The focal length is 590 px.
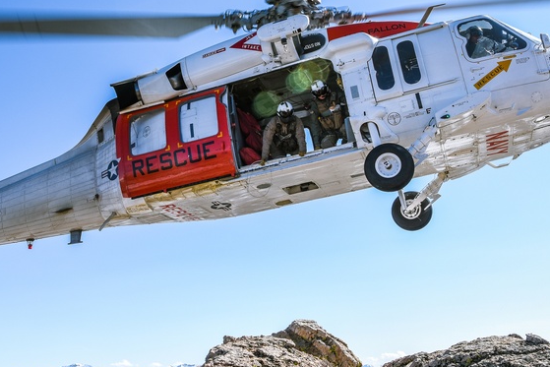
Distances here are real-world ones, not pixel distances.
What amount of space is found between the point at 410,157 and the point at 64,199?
801cm

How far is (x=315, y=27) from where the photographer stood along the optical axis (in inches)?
481

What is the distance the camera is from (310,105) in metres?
13.5

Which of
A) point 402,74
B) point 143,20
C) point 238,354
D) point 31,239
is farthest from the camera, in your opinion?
point 31,239

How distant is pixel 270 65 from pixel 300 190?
279 centimetres

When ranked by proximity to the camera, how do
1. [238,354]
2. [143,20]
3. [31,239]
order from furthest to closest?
[31,239]
[143,20]
[238,354]

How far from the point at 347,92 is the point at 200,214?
457 centimetres

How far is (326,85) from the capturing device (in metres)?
12.7

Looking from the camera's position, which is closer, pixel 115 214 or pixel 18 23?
pixel 18 23

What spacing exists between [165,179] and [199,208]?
3.87ft

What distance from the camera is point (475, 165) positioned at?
12976 mm

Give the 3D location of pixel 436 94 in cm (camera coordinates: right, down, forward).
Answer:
(312, -174, 1171)

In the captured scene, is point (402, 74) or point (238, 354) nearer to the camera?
point (238, 354)

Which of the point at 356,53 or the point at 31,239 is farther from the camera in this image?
the point at 31,239

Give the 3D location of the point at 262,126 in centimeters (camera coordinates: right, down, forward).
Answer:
(-30, -131, 1342)

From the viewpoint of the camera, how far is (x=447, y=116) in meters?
11.5

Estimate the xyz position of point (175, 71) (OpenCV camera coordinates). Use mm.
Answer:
(-2227, -2520, 12936)

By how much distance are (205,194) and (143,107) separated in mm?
2521

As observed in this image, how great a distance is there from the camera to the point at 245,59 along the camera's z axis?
1235cm

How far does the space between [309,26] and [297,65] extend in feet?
2.77

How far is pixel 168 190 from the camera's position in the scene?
12.9 metres

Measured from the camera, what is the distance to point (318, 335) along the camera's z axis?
997 centimetres

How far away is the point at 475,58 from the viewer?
1166cm
